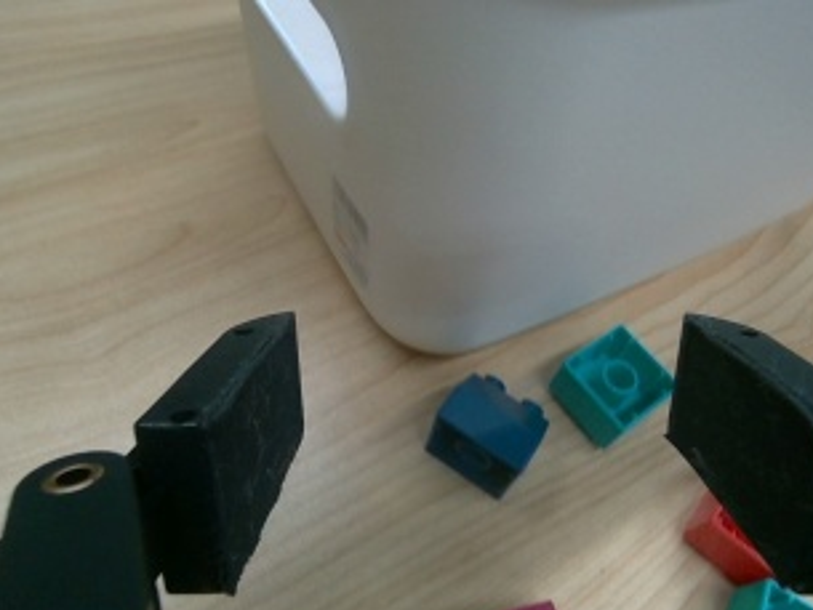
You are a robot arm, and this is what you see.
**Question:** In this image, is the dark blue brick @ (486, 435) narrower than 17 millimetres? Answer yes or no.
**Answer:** no

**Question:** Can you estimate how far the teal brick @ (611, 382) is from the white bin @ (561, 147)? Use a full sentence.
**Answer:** Going straight from the white bin to the teal brick @ (611, 382) covers 112 millimetres.

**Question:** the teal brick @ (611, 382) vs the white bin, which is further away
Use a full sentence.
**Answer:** Given the teal brick @ (611, 382) and the white bin, the farther one from the lens is the teal brick.

